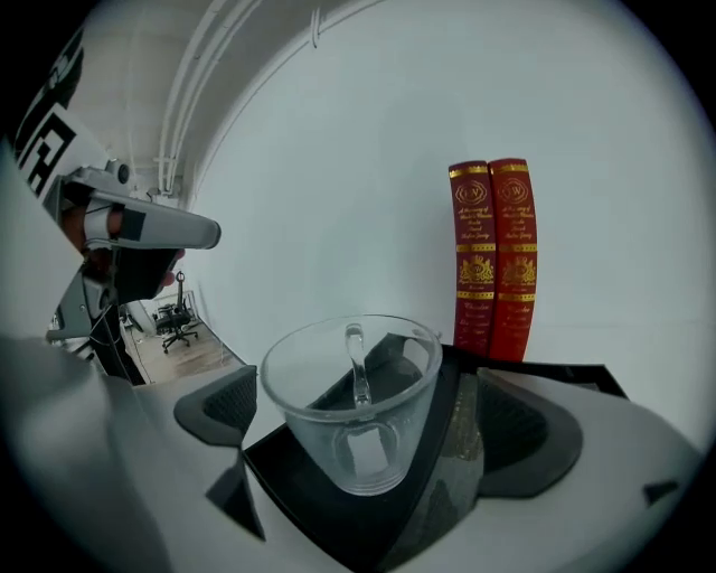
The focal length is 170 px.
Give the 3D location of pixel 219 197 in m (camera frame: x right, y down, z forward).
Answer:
(-1.082, -0.700, 1.008)

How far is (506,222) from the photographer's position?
14.6 cm

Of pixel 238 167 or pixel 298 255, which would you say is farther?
pixel 238 167

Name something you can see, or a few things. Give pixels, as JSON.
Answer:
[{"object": "cup", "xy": [349, 402]}, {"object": "tray", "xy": [290, 476]}]

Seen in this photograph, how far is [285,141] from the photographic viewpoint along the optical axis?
52.6cm

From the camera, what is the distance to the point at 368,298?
0.465 m

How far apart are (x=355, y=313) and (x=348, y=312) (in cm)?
2.5

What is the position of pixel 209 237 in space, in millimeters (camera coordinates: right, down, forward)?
(-119, -39, 106)

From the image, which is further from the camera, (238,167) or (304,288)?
(238,167)

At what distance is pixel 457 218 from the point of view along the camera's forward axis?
0.180 meters

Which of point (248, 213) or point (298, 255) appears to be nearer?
point (298, 255)

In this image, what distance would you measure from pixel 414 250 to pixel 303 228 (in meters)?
0.381

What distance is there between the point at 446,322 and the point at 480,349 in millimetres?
179

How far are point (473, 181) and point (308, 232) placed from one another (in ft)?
1.621

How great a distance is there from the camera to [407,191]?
35.1 cm

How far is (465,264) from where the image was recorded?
0.599ft

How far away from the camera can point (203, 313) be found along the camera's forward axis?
2.106m

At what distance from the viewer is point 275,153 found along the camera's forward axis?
56.7 cm
